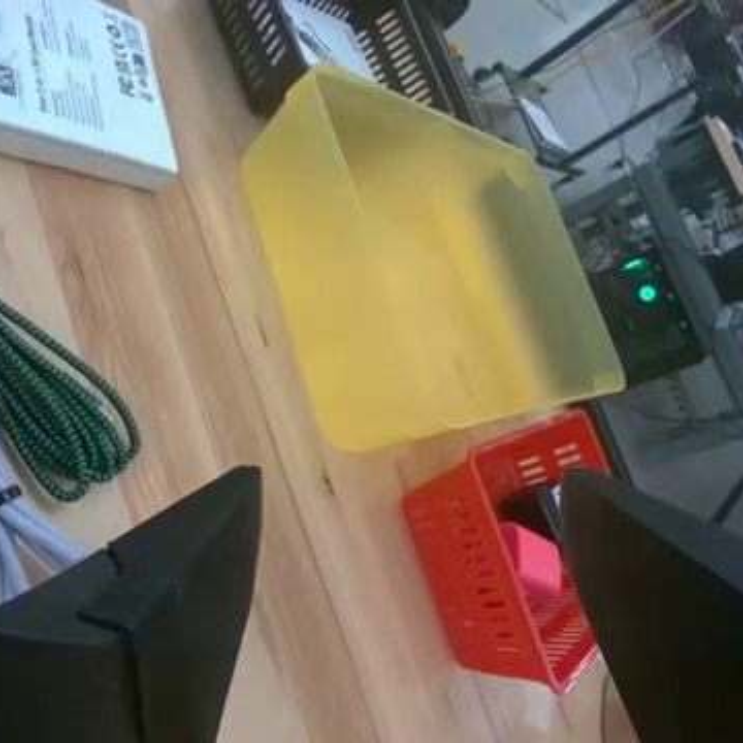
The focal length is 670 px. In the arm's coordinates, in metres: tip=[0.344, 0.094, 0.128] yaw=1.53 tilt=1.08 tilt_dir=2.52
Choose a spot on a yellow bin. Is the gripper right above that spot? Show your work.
Yellow bin: at (424, 261)
Where the gripper would land: (33, 592)
Error right in the image: about 0.220 m
Error up in the image: about 0.246 m
Image right, in the arm's axes = (cos(yaw), sin(yaw)) = (cos(1.53), sin(1.53)) = (0.041, 0.999)
Image up, in the arm's axes = (-sin(yaw), cos(yaw)) = (-0.999, 0.041)
Move = error right * image right + error up * image up = 0.220 * (0.041, 0.999) + 0.246 * (-0.999, 0.041) = (-0.237, 0.230) m
Target = tip + move = (0.344, 0.094) + (-0.237, 0.230) = (0.107, 0.324) m
Length of the move = sqrt((-0.237)^2 + 0.230^2) = 0.330 m
Lined up (within 0.02 m)? 0.330 >= 0.02, so no
